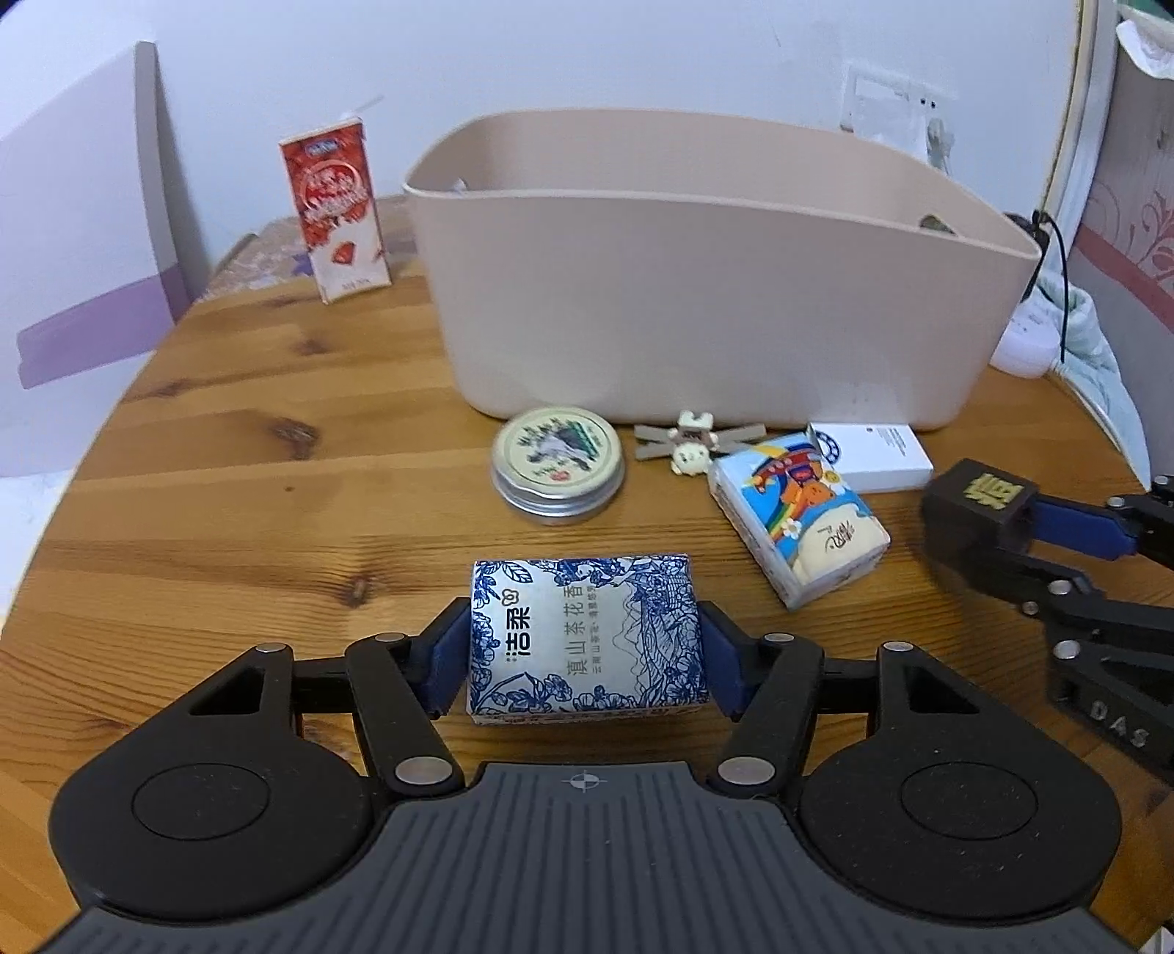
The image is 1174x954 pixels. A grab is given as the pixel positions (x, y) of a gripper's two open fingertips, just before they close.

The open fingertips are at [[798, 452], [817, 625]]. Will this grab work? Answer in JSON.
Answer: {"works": false, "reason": "blocked"}

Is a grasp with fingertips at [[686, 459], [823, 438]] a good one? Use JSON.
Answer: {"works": false, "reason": "slips"}

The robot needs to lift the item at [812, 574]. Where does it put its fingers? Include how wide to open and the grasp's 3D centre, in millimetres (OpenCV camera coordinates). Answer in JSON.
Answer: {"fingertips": [[702, 554], [900, 549]], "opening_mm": 89, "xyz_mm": [88, 28, 204]}

